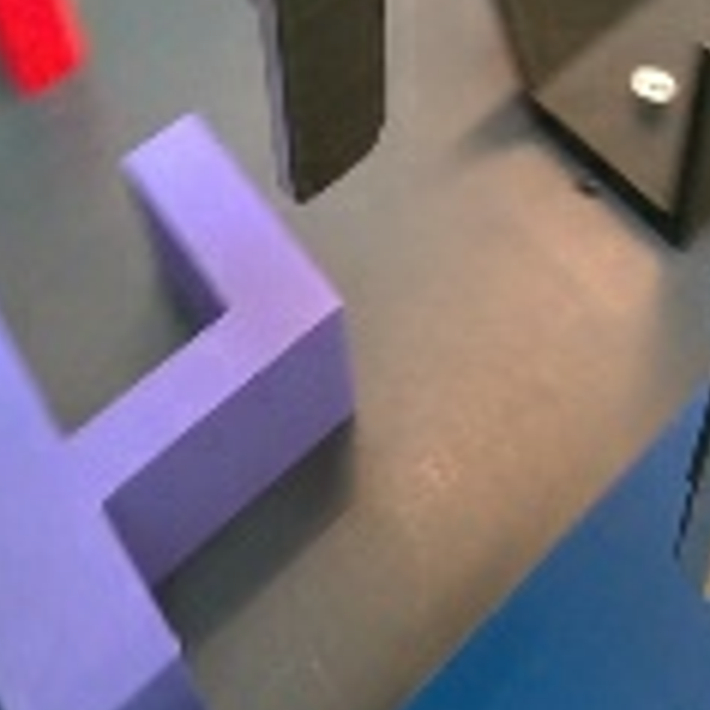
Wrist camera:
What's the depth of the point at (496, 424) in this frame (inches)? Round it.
9
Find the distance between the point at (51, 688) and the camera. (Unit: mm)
176
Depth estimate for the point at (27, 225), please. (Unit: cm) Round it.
28
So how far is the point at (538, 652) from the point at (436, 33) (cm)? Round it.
19
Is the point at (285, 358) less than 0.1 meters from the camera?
No.
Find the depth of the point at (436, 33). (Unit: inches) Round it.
12
